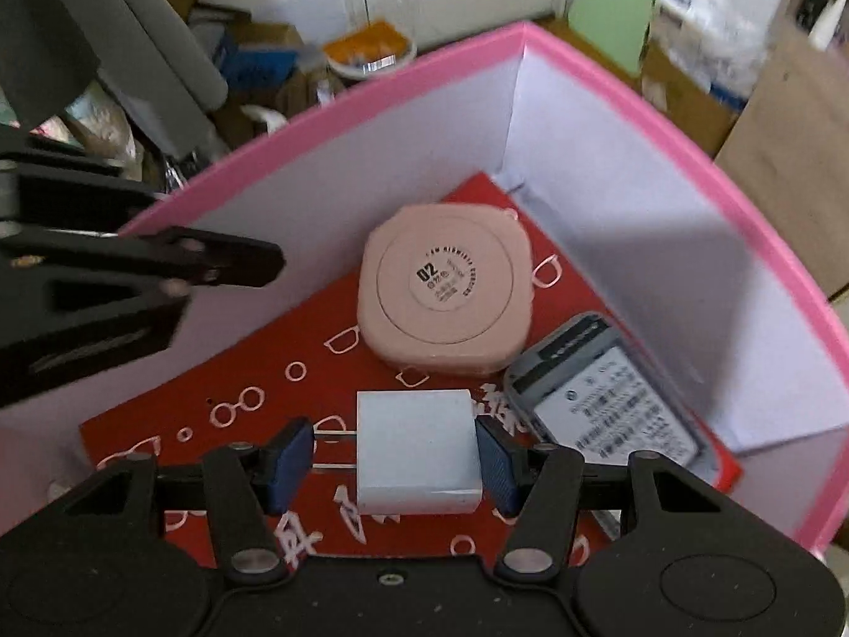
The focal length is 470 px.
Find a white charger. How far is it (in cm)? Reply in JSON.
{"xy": [418, 451], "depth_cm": 13.2}
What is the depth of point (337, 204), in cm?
18.4
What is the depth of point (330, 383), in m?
0.209
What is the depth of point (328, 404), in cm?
20.5
